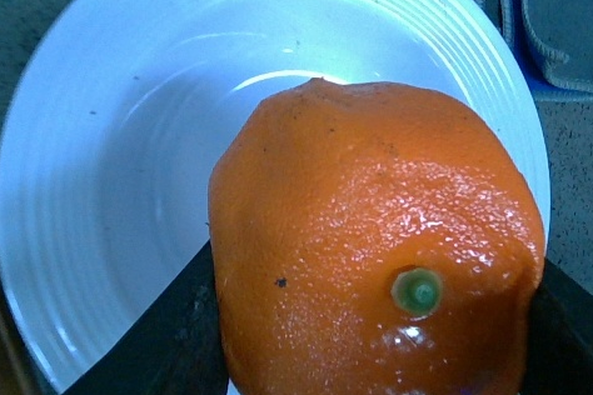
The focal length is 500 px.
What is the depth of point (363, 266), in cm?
7.6
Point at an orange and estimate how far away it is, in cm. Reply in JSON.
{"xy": [377, 228], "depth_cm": 7.6}
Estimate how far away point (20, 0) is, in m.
0.187
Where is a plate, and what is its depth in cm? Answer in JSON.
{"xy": [233, 9], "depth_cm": 19.0}
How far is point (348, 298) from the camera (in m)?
0.076
